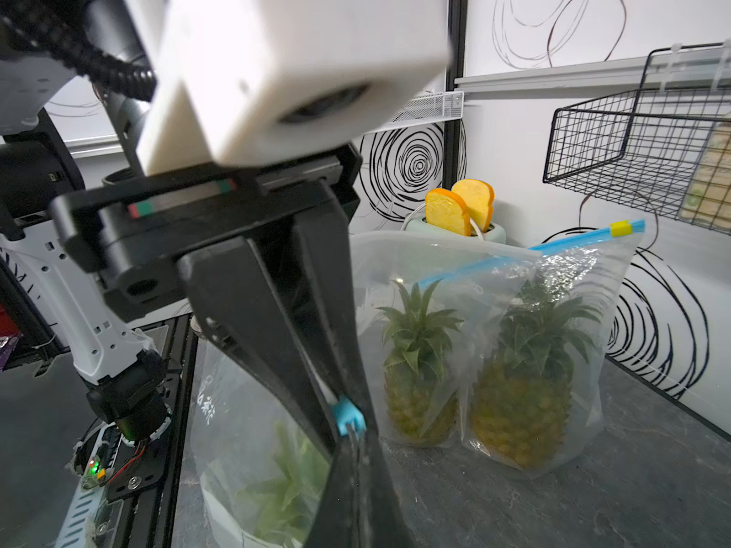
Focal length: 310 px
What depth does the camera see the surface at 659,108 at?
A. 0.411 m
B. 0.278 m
A
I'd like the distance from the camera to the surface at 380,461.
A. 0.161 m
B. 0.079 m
B
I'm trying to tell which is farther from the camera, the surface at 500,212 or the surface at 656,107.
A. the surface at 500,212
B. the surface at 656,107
A
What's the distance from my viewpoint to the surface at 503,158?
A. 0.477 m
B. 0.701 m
B
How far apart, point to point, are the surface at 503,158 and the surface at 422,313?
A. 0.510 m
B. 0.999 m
A
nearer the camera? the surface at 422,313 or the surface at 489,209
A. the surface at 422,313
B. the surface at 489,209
A
